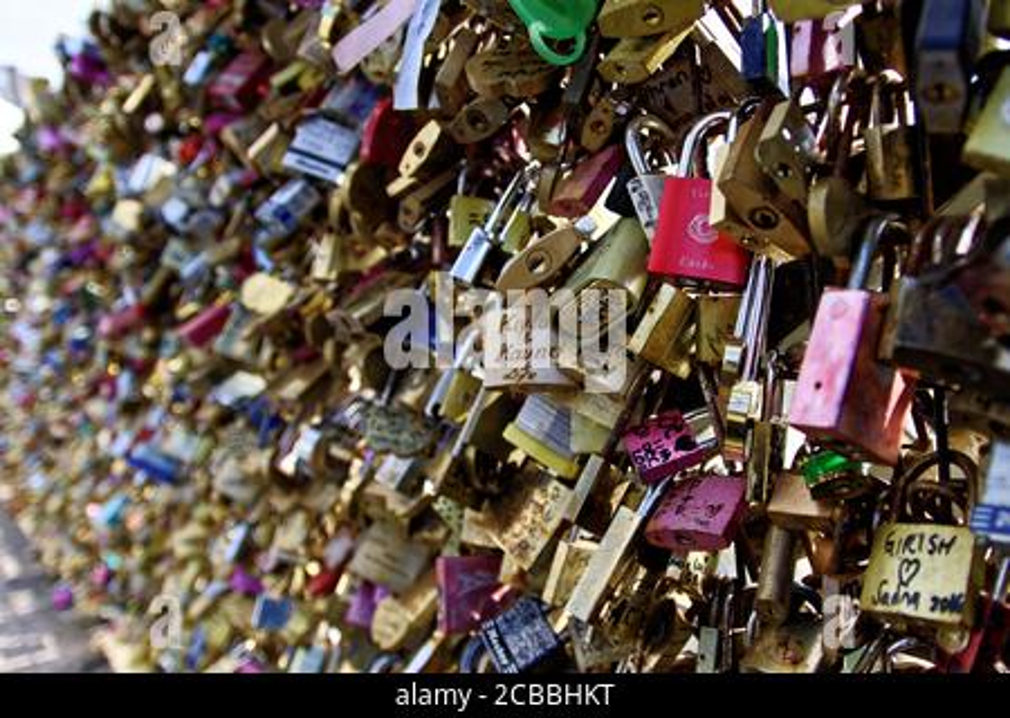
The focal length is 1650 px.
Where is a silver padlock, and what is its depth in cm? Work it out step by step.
Position in the image: (490, 229)
Edge pixels: (458, 281), (535, 162)
Apparent size = sqrt((535 - 458)**2 + (281 - 162)**2) = 142 px
True size ~ 6.2 cm
Depth = focal length * true size / apparent size = 1650 * 6.2 / 142 = 72.0 cm
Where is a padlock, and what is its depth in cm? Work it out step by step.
Position in the image: (854, 366)
Edge pixels: (851, 449), (874, 218)
Apparent size = sqrt((874 - 851)**2 + (449 - 218)**2) = 232 px
True size ~ 7.3 cm
Depth = focal length * true size / apparent size = 1650 * 7.3 / 232 = 51.9 cm
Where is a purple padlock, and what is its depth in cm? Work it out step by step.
Position in the image: (699, 514)
Edge pixels: (647, 539), (746, 490)
Apparent size = sqrt((746 - 647)**2 + (539 - 490)**2) = 110 px
True size ~ 4.1 cm
Depth = focal length * true size / apparent size = 1650 * 4.1 / 110 = 61.5 cm
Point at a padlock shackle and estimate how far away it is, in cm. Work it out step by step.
Position in the image: (921, 470)
Edge pixels: (892, 496), (975, 463)
Apparent size = sqrt((975 - 892)**2 + (496 - 463)**2) = 89 px
True size ~ 3.1 cm
Depth = focal length * true size / apparent size = 1650 * 3.1 / 89 = 57.5 cm
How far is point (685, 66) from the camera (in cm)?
67.0
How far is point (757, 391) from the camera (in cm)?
59.4
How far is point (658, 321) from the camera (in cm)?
63.4
